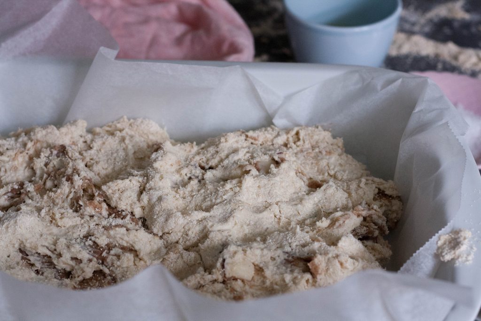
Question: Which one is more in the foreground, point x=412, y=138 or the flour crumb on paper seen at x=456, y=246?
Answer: the flour crumb on paper seen at x=456, y=246

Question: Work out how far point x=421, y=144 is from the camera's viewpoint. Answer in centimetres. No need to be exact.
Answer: 43cm

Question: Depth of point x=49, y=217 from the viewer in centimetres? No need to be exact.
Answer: 42cm

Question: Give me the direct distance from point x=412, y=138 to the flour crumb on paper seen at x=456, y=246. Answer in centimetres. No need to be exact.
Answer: 9cm

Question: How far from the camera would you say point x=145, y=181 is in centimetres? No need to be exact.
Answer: 44cm

